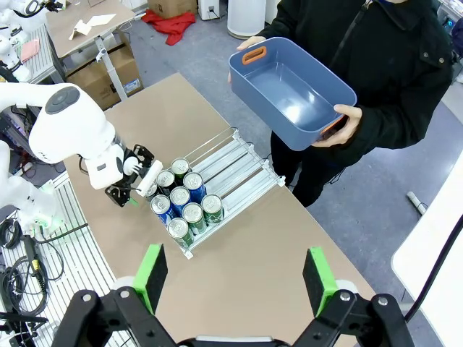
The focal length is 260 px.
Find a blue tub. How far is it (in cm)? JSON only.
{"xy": [290, 90], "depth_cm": 65.3}
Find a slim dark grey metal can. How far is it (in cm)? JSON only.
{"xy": [181, 168], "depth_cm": 70.4}
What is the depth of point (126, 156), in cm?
50.4
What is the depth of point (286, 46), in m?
0.61
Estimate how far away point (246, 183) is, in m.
0.82
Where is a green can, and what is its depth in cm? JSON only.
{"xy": [213, 207], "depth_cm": 63.9}
